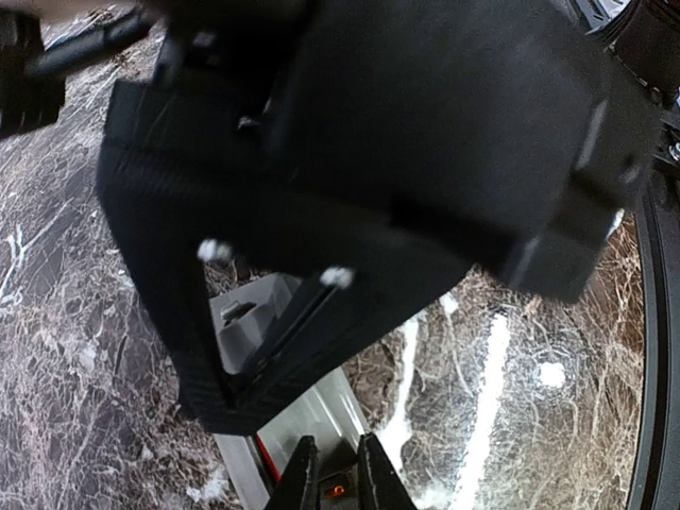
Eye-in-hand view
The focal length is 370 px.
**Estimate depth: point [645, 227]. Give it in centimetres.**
Roughly 14.5 centimetres from the viewpoint.

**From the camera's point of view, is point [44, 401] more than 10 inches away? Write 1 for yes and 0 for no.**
0

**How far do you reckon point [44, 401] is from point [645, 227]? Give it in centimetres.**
I'd say 31.7 centimetres.

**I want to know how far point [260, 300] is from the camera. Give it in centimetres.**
That's 12.9 centimetres.

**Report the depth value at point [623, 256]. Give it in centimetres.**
14.0 centimetres or so.

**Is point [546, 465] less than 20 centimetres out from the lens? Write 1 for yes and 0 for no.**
1

